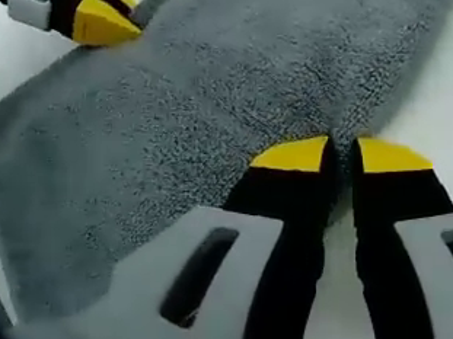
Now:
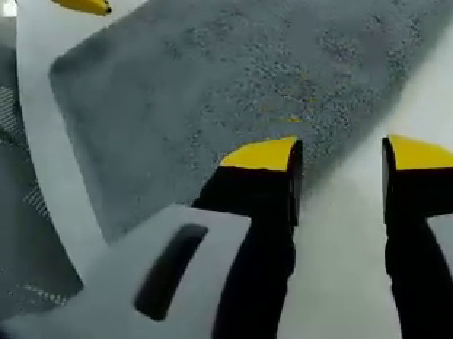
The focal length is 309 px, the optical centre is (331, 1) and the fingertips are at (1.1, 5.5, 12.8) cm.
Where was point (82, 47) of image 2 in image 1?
[6, 104]
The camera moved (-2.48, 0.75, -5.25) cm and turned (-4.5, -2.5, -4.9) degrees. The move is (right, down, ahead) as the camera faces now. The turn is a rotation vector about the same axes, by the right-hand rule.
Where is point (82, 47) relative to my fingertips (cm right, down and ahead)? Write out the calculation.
In image 1: (6, 104)
Lens distortion: too large to triangulate
Depth ≈ 17.8 cm
Right of the camera ≈ -19.3 cm
Down from the camera ≈ 3.6 cm
Offset = (right, down, depth) − fingertips = (-19.3, 3.6, 17.8) − (1.1, 5.5, 12.8) = (-20.4, -1.9, 5.0) cm
Between the fingers? no
